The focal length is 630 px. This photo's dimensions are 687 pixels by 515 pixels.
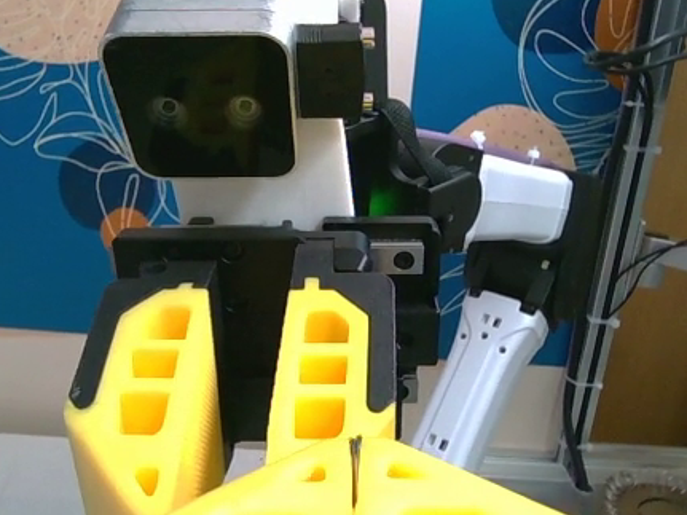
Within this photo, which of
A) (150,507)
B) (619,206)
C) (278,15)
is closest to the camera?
(150,507)

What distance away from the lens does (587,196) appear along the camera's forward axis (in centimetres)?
47.3

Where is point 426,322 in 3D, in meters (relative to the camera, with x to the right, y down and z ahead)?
(0.024, 0.019, 0.185)

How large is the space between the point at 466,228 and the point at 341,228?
0.465ft

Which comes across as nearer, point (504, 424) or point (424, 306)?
point (424, 306)

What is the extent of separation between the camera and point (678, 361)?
102.0 centimetres

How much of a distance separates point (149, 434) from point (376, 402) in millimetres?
49

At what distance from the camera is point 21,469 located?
710 mm

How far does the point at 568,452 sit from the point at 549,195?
472 millimetres

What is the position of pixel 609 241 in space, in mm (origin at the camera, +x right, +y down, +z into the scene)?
(299, -18, 700)

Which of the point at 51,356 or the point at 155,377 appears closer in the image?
the point at 155,377

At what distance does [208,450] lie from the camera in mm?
142

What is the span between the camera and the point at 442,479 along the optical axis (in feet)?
0.253

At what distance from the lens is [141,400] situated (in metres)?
0.132

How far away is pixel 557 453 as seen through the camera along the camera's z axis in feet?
2.668

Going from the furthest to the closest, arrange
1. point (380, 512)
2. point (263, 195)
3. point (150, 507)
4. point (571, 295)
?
point (571, 295)
point (263, 195)
point (150, 507)
point (380, 512)

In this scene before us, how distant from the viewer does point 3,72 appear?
670mm

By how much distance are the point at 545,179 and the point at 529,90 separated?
0.274 metres

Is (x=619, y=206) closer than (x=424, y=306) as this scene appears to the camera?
No

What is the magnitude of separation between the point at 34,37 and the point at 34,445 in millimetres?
469

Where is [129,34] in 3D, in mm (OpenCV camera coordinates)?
(-46, -48, 132)

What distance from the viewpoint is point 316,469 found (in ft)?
0.270

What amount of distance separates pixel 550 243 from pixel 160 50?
1.303 feet
